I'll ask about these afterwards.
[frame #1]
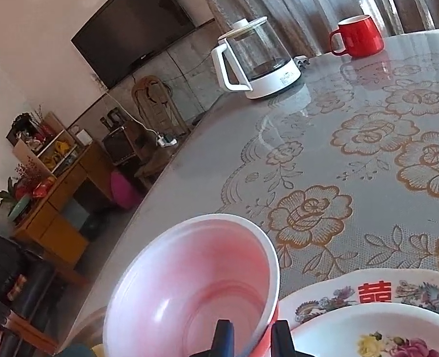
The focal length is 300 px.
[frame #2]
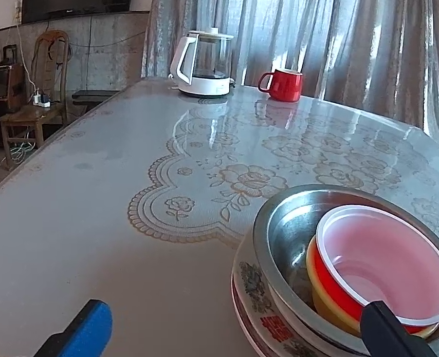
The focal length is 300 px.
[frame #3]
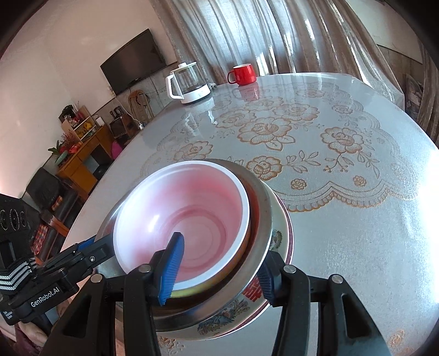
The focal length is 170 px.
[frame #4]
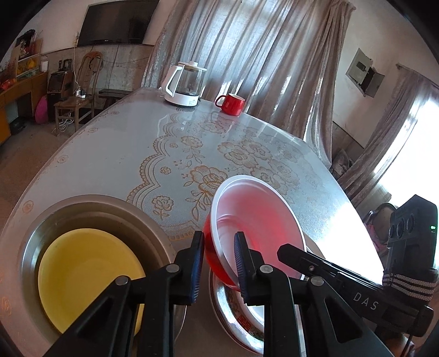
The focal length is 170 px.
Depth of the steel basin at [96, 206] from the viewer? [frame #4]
143 mm
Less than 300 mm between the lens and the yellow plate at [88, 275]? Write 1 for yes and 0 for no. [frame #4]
1
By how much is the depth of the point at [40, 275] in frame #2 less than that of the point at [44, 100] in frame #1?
2527 mm
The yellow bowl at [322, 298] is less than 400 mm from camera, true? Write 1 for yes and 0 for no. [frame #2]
1
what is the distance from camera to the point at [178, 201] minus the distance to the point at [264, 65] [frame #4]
-1110 mm
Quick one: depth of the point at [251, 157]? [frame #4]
457 mm
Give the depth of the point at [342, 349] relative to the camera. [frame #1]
141 mm
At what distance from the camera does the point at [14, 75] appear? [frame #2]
1880 mm
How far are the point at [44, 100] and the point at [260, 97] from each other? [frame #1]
2950 mm
